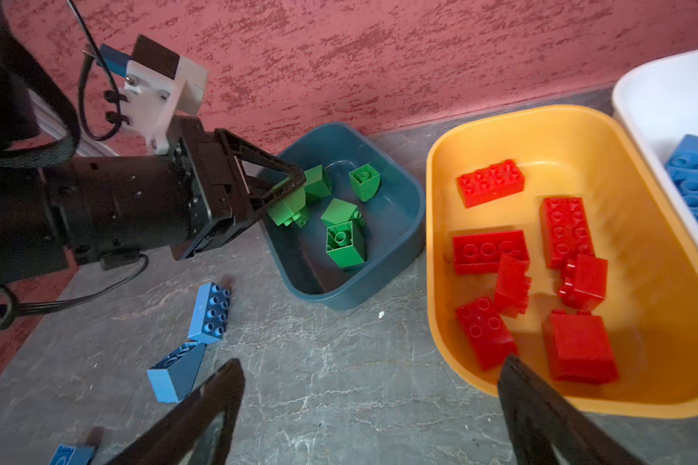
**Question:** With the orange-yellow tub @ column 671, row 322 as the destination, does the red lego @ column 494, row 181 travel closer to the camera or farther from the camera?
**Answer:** Closer.

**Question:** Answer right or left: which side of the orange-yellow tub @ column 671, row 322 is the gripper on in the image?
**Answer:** Left.

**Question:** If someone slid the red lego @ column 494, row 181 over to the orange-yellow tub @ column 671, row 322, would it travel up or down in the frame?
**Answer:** Down.

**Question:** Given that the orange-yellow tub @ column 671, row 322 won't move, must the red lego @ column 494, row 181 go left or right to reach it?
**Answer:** Right.

